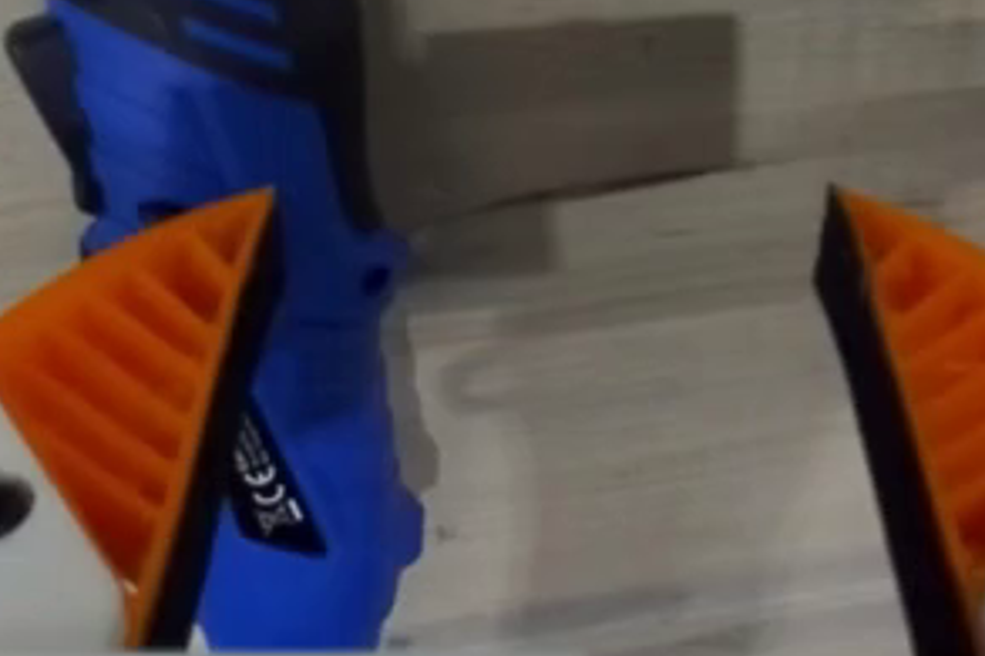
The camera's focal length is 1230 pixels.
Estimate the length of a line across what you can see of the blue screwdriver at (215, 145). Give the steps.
True size ≈ 5.0 cm
Endpoints: (72, 169), (364, 121)
Size in the image = √((364 − 72)² + (169 − 121)²) = 296 px
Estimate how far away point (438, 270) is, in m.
0.26
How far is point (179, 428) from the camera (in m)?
0.14
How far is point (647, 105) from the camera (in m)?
0.25
